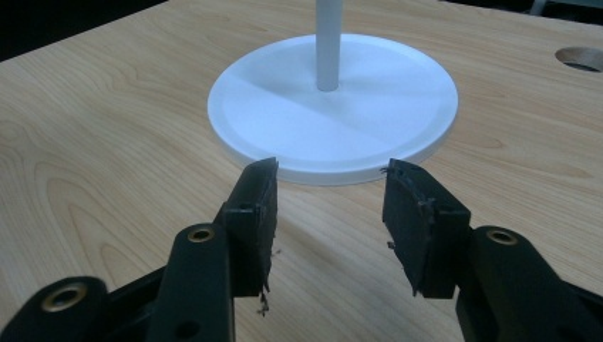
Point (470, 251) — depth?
7.1 centimeters

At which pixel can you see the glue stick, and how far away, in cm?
This photo doesn't show any glue stick.

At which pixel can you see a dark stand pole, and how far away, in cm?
I can't spot any dark stand pole.

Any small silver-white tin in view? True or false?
false

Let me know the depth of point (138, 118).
27.6 centimeters

